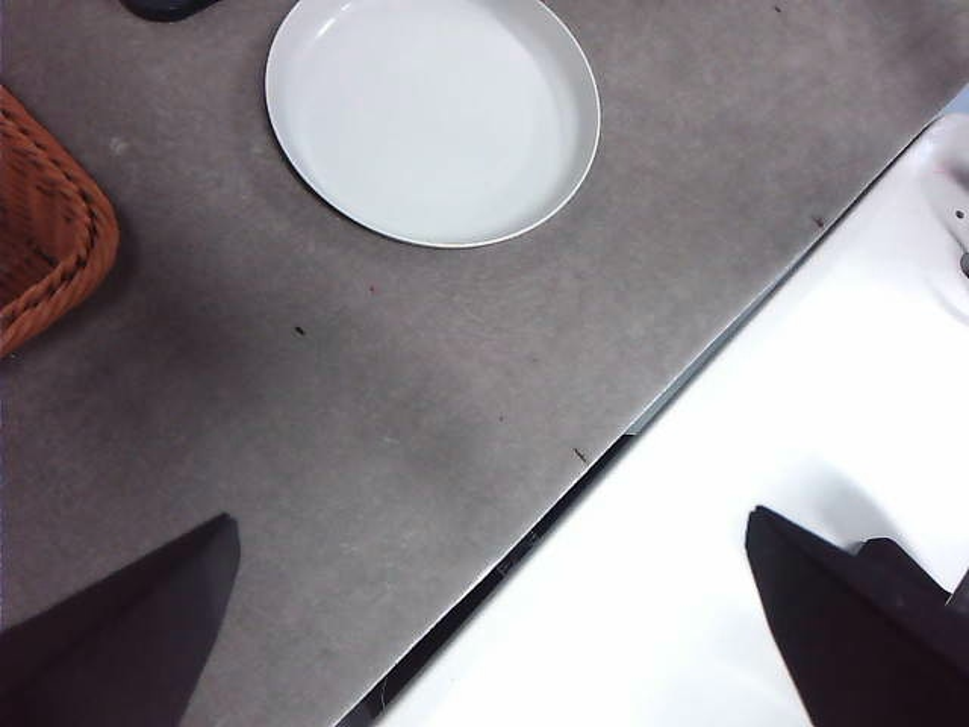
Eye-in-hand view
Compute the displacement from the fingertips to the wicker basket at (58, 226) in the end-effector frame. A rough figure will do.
Left: 8 in / up: 1 in / forward: 8 in.
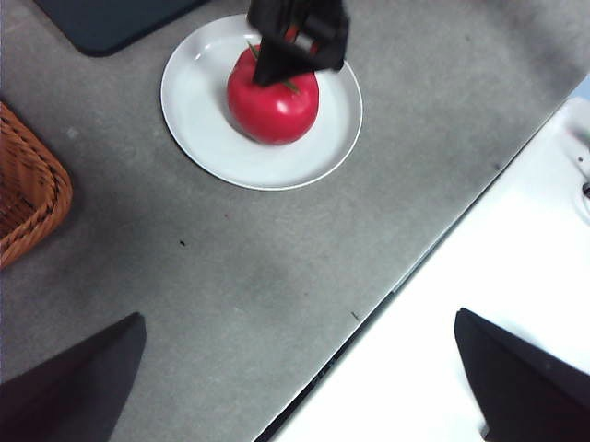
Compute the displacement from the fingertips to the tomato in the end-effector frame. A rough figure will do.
Left: 1 in / up: 1 in / forward: 10 in.
